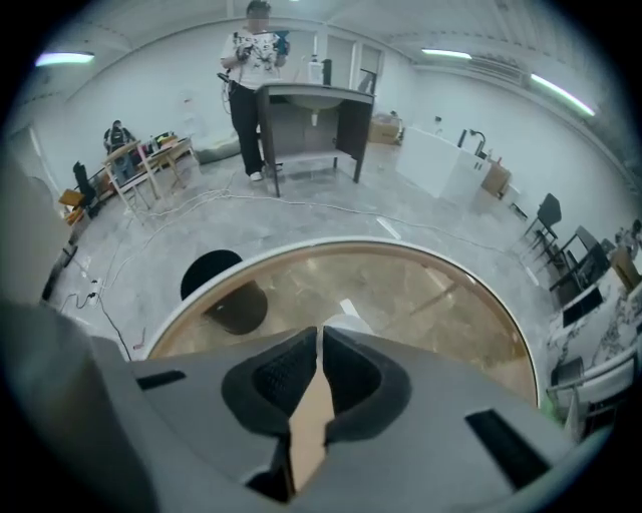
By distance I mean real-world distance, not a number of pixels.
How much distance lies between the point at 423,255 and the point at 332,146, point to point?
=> 155.0 centimeters.
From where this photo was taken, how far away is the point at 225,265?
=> 47.3 centimeters.
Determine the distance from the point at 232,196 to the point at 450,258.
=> 163.1 centimeters.
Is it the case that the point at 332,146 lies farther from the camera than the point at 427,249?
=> Yes.
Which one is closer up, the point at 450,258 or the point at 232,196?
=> The point at 450,258.
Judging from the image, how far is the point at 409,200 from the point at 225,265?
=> 139.5 centimeters.
